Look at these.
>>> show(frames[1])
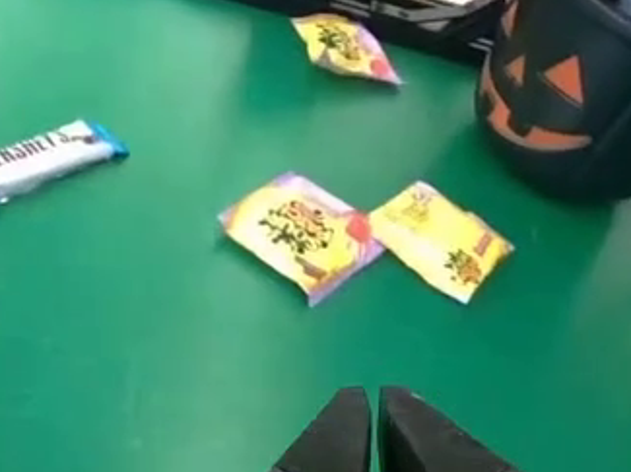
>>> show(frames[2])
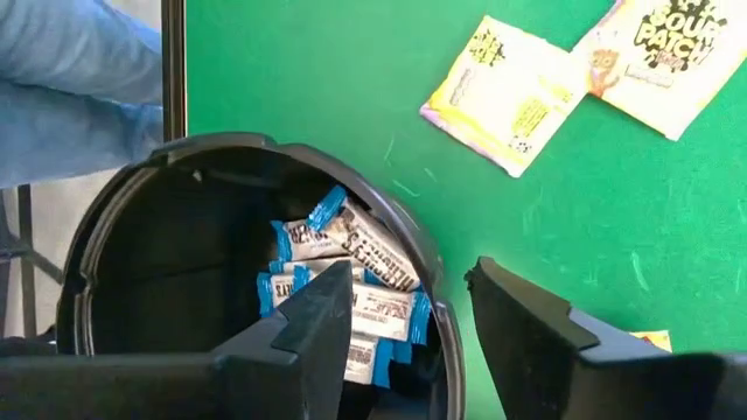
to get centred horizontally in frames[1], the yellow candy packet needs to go left.
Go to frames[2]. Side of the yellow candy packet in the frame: right.
